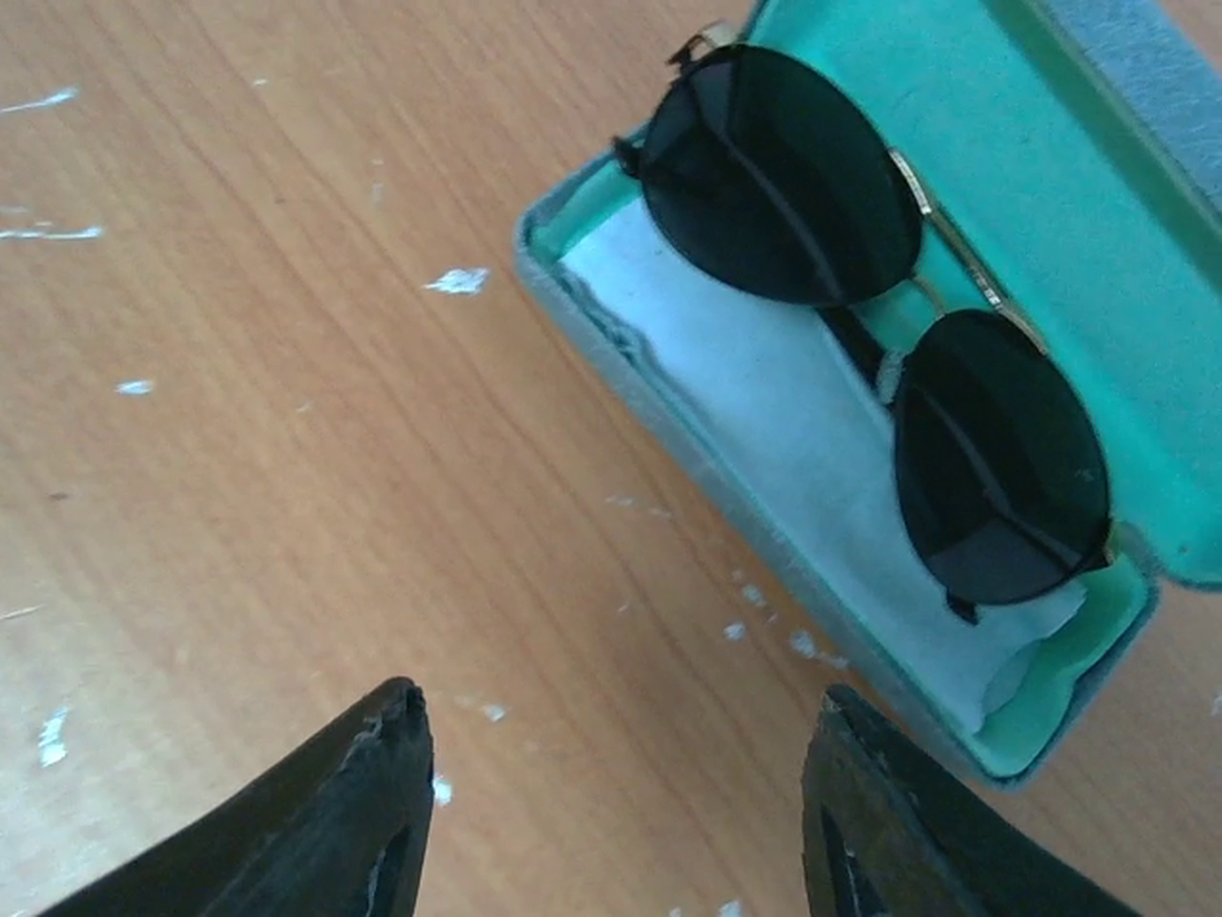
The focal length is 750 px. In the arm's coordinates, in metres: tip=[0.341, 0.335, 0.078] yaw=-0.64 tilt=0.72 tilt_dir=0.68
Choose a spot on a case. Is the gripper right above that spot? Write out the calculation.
Case: at (1058, 123)
Going straight down, the gripper lands at: (556, 670)
Gap right in the image: about 0.074 m
Gap up in the image: about 0.093 m
Image right, in the arm's axes = (cos(yaw), sin(yaw)) = (cos(-0.64), sin(-0.64)) = (0.802, -0.597)
Image up, in the arm's axes = (-sin(yaw), cos(yaw)) = (0.597, 0.802)
Move = gap right * image right + gap up * image up = 0.074 * (0.802, -0.597) + 0.093 * (0.597, 0.802) = (0.115, 0.030) m
New position = tip + move = (0.341, 0.335) + (0.115, 0.030) = (0.456, 0.365) m
Length of the move = sqrt(0.115^2 + 0.030^2) = 0.119 m
Lined up (within 0.02 m)? 0.119 >= 0.02, so no
